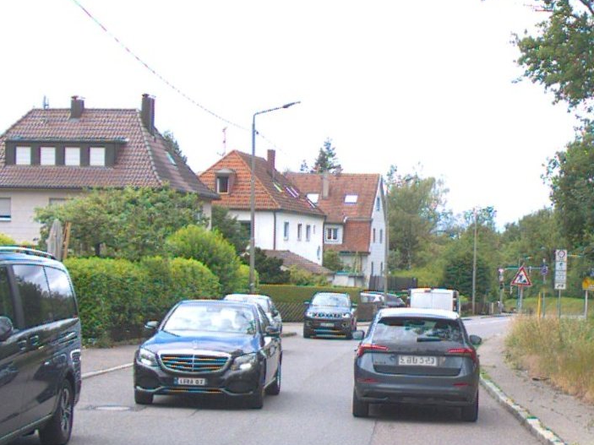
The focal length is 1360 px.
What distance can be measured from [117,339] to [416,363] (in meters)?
17.5

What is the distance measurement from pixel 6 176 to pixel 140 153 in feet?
24.1

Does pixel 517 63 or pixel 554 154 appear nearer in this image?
pixel 517 63

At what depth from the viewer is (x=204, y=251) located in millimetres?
46222

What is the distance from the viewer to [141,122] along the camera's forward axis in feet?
254

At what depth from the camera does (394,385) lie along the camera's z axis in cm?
1731

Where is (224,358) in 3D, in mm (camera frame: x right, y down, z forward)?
(-998, 1784, 18913)

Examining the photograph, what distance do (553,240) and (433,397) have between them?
143 feet

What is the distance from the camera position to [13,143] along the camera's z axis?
76.6 metres

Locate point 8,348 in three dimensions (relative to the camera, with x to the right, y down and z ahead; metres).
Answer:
(-2.43, 1.02, 11.80)

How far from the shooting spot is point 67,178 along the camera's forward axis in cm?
7507

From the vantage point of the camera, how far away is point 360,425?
56.5 ft

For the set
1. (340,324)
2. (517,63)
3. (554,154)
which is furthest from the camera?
(554,154)

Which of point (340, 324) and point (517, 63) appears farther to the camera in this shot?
point (340, 324)

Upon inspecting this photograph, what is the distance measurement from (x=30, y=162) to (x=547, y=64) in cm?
4940

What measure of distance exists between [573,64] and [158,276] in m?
13.3

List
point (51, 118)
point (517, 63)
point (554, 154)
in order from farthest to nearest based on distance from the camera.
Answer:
point (51, 118) > point (554, 154) > point (517, 63)

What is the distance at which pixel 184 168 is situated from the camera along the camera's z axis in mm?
79352

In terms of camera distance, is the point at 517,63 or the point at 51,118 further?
the point at 51,118

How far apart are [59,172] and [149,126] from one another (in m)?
5.60

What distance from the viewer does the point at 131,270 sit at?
34.9 metres

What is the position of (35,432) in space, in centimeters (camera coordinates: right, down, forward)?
(-253, 197, 1354)

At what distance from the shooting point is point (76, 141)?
75692 millimetres
